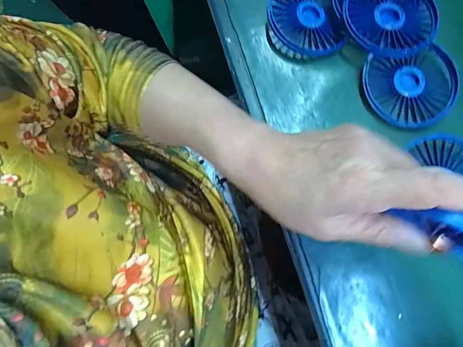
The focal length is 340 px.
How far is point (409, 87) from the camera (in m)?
0.319
